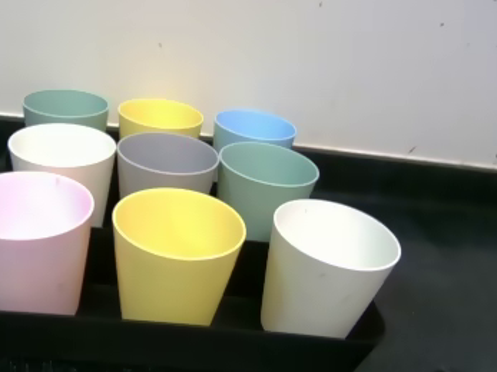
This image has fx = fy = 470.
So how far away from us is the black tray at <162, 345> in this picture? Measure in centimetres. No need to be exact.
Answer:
28 cm
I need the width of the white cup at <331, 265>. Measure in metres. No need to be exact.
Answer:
0.07 m
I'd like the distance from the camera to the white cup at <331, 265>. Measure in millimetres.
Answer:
255 mm
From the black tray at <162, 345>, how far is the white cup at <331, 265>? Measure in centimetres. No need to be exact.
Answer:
11 cm
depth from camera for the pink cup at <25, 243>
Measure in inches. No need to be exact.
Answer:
9 in
